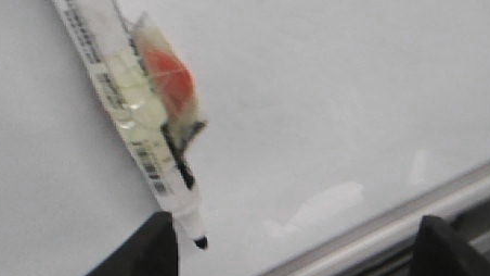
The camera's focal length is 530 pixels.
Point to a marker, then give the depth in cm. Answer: (90, 46), 16.6 cm
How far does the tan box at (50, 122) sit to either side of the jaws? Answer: I don't see a tan box.
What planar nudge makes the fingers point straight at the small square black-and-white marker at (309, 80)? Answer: I can't tell, because I don't see any small square black-and-white marker.
